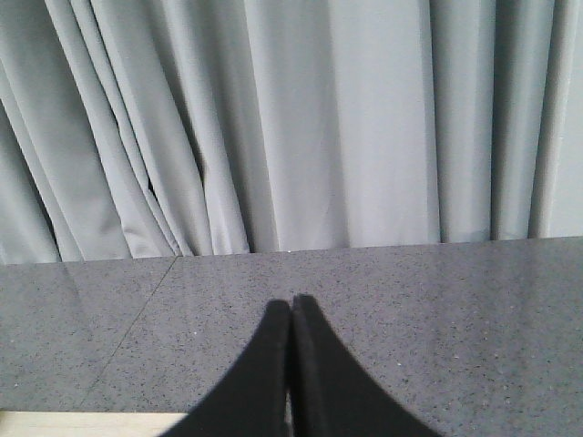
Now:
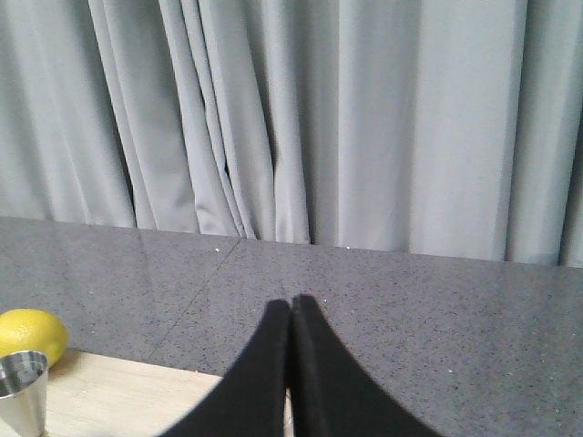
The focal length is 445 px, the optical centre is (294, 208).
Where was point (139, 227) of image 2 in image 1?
[64, 260]
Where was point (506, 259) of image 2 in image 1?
[442, 241]
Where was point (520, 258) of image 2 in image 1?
[455, 238]
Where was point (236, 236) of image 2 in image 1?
[171, 255]
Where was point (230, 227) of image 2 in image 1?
[163, 247]
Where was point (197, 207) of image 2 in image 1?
[124, 230]
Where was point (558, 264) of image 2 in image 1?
[491, 239]
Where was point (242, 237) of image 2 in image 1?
[178, 255]
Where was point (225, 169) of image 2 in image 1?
[149, 187]
